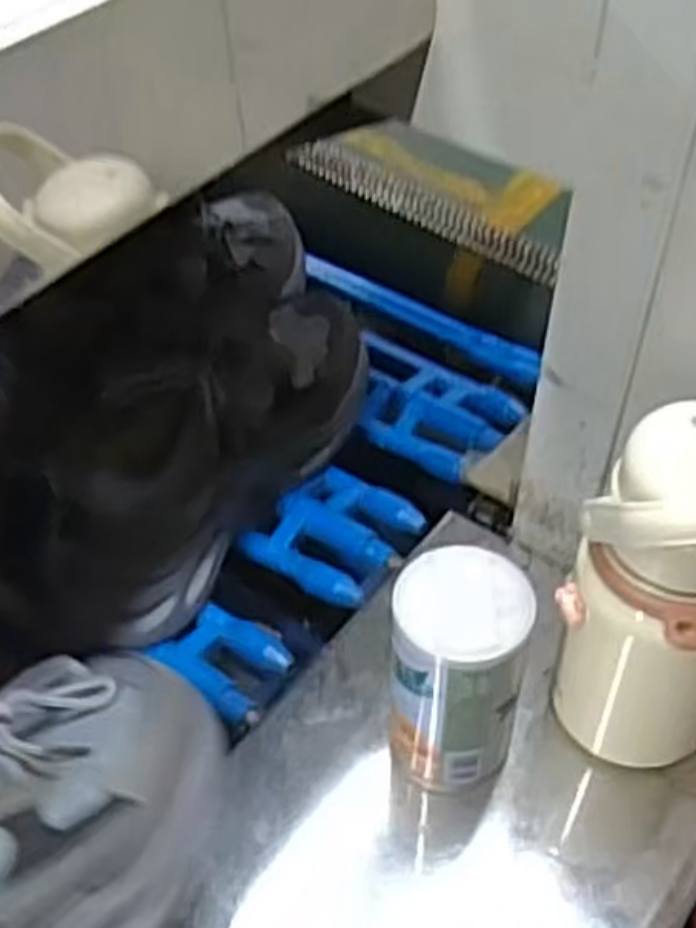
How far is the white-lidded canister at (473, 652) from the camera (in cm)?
55.0
